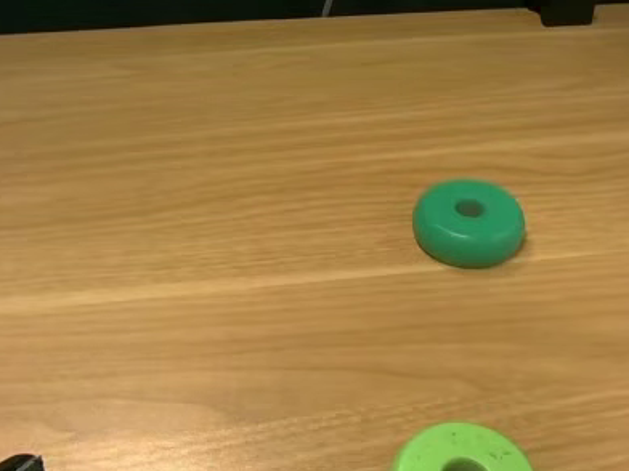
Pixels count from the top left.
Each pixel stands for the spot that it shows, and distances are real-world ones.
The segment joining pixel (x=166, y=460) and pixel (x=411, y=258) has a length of 156 mm.
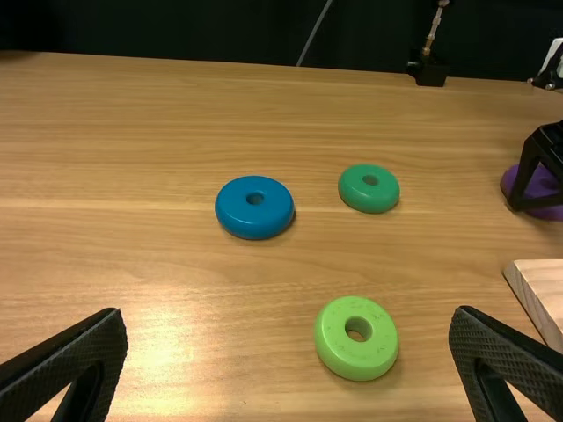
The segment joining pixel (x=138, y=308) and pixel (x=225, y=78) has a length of 387 mm.
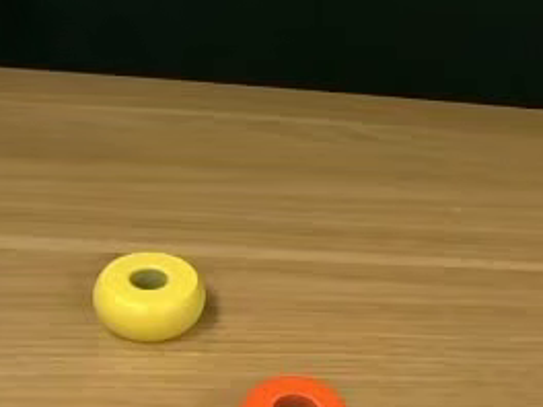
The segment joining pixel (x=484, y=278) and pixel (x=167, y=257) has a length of 169 mm.
